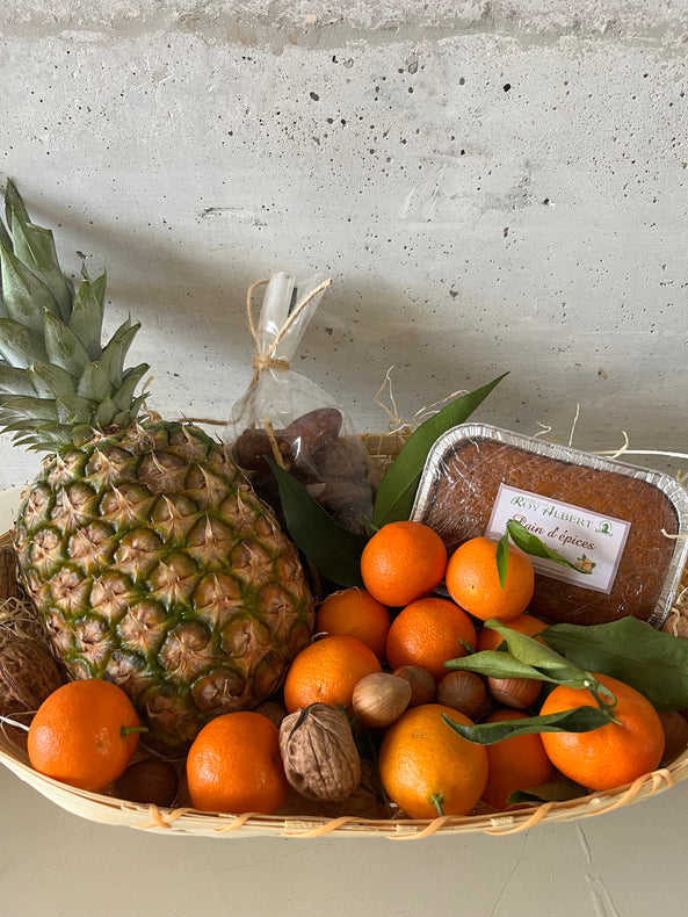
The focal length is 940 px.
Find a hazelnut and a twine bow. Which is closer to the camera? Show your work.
Hazelnut: pixel (149, 782), depth: about 43.5 cm
Twine bow: pixel (270, 354), depth: about 54.0 cm
Depths: 43.5 < 54.0
Closer to the camera: hazelnut
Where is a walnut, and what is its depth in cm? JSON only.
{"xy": [320, 753], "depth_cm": 38.6}
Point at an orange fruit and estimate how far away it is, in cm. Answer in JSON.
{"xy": [607, 741], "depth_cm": 39.6}
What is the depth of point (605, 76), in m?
0.49
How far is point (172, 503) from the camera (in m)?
0.44
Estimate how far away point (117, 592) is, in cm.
43.1
